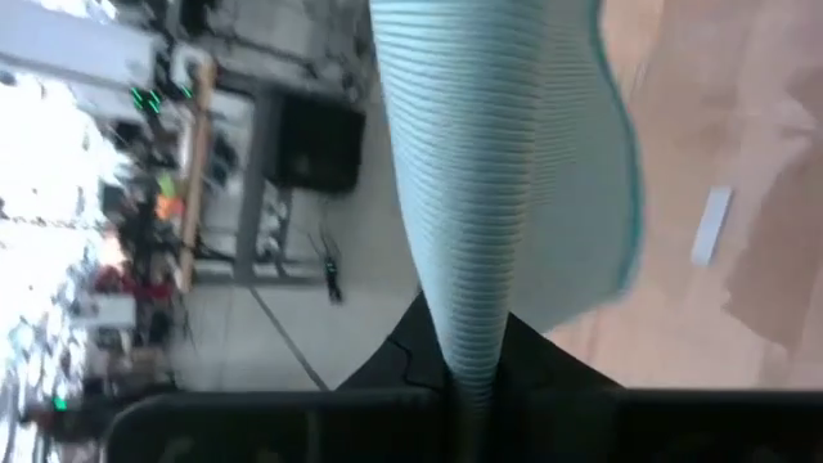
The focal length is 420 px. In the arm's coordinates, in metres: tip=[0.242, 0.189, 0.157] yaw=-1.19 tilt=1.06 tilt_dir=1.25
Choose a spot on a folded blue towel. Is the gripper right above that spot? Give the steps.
Folded blue towel: at (466, 337)
Spot straight below the gripper: (710, 320)
Error right in the picture ~ 0.028 m (as if seen from straight overhead; perspective puts the point's pixel left of the landing spot)
Error up in the picture ~ -0.008 m
Picture right, in the arm's axes = (cos(yaw), sin(yaw)) = (cos(-1.19), sin(-1.19)) = (0.372, -0.928)
Picture up, in the arm's axes = (-sin(yaw), cos(yaw)) = (0.928, 0.372)
Move = error right * picture right + error up * picture up = 0.028 * (0.372, -0.928) + (-0.008) * (0.928, 0.372) = (0.003, -0.029) m
Goal = tip + move = (0.242, 0.189) + (0.003, -0.029) = (0.245, 0.160) m
Length of the move = sqrt(0.003**2 + (-0.029)**2) = 0.029 m
Lined up (within 0.02 m)? 0.029 >= 0.02, so no
